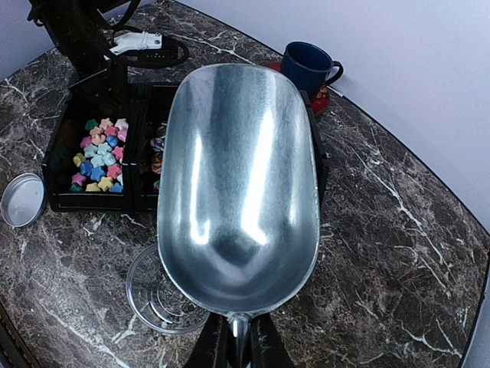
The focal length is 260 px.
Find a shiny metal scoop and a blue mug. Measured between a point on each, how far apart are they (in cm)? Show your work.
Shiny metal scoop: pixel (239, 226), depth ≈ 11.0 cm
Blue mug: pixel (308, 59), depth ≈ 44.7 cm
Gap in the image plane ≈ 28.7 cm
Depth gap = 44.7 − 11.0 = 33.7 cm
Distance = √(gap in the image plane² + depth gap²) = √(28.7² + 33.7²) = 44.3 cm
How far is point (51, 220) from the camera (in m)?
0.305
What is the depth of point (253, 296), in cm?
9.2
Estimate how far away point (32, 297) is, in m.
0.251
